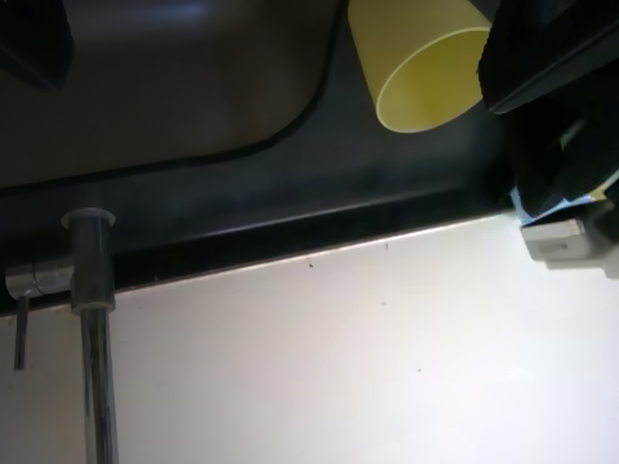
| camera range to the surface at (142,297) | 45.5 cm |
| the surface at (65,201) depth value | 35.7 cm |
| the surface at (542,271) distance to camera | 53.6 cm |
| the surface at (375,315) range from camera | 48.4 cm |
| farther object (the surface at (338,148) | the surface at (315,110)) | the surface at (338,148) |
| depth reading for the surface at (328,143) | 39.1 cm |
